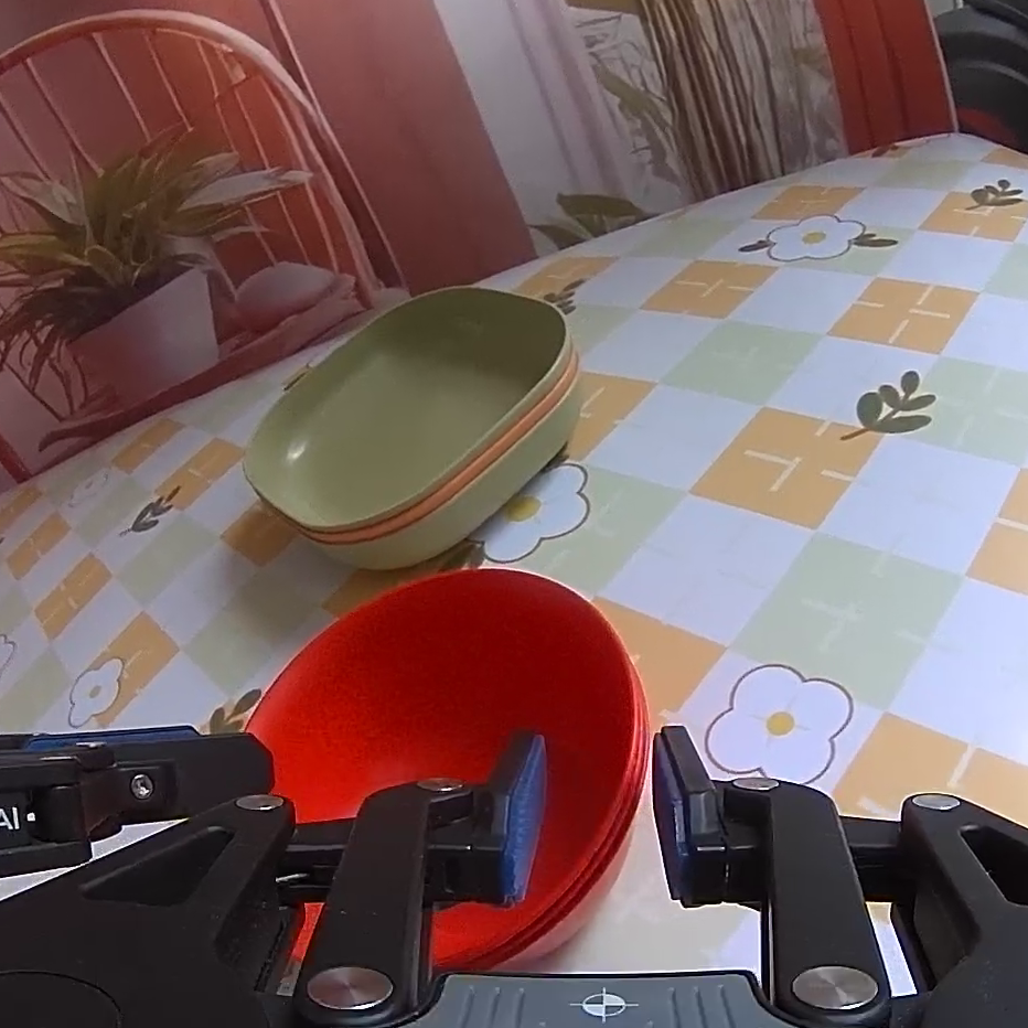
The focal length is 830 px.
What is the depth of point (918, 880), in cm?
7.9
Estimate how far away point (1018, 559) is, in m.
0.244
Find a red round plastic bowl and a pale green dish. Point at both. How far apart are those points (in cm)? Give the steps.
Red round plastic bowl: pixel (420, 686), depth ≈ 20.7 cm
Pale green dish: pixel (439, 377), depth ≈ 40.9 cm
Difference in the image plane ≈ 12.7 cm
Depth difference = 40.9 − 20.7 = 20.2 cm
Total distance = √(difference in the image plane² + depth difference²) = √(12.7² + 20.2²) = 23.9 cm
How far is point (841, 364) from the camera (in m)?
0.340
